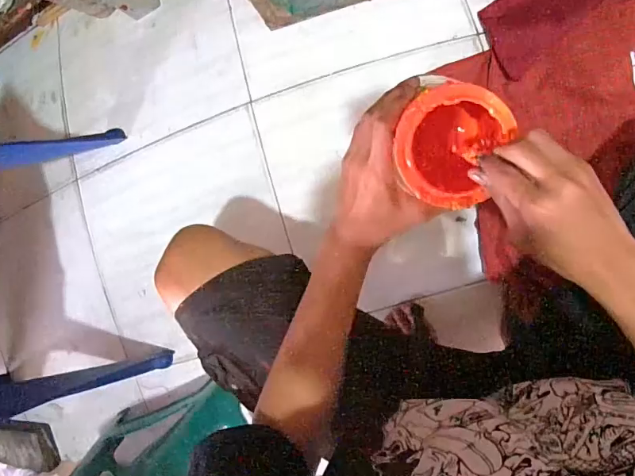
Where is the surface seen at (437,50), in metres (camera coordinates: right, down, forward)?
(0.186, -0.308, 0.738)

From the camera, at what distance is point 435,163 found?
0.439 m

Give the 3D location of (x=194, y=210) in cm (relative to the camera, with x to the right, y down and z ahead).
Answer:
(-21.5, -4.9, 83.4)

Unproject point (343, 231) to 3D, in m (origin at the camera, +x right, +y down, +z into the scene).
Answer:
(0.024, -0.006, 0.455)

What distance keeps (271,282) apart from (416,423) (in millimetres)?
238

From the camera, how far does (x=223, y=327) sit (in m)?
0.510

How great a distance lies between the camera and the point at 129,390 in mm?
885

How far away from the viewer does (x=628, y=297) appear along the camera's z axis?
0.305 meters

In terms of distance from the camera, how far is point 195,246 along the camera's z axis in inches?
20.70

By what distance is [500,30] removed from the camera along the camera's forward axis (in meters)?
0.707

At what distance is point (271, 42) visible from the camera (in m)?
0.788

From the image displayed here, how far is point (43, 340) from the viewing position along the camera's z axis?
923 mm

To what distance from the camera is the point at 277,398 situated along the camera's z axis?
17.23 inches

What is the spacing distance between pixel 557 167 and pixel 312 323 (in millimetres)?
258
